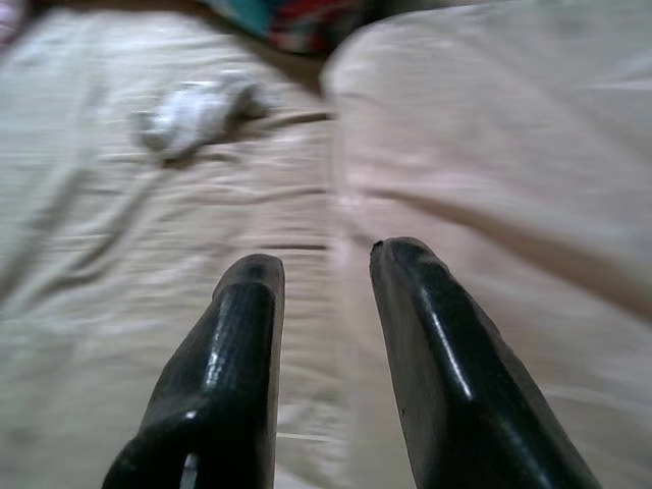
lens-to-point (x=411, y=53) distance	378 mm
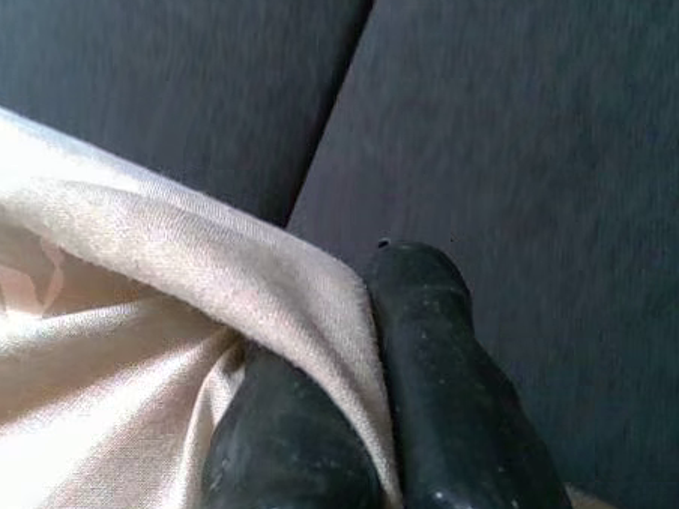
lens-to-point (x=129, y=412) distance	85 mm
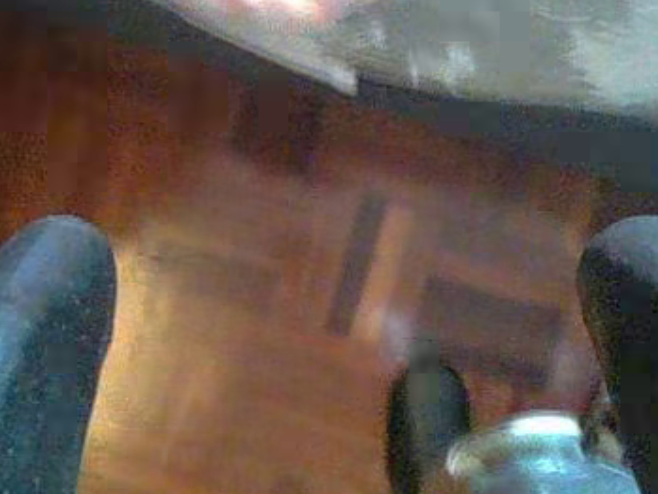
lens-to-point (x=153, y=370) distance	649 mm
